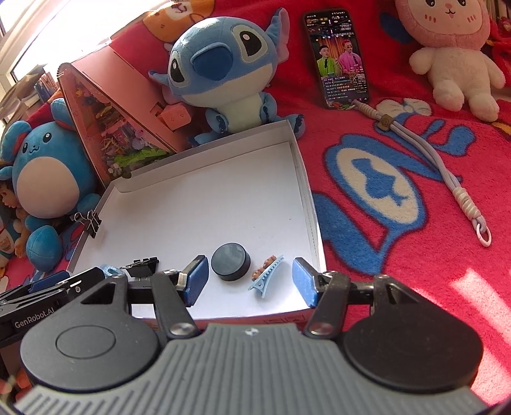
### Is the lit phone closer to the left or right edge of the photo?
right

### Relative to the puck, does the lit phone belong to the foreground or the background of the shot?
the background

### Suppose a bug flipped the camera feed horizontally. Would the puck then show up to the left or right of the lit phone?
right

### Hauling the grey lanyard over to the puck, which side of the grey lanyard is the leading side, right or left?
left

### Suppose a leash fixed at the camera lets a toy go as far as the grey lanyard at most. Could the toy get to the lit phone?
no

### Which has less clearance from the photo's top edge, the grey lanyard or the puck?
the grey lanyard

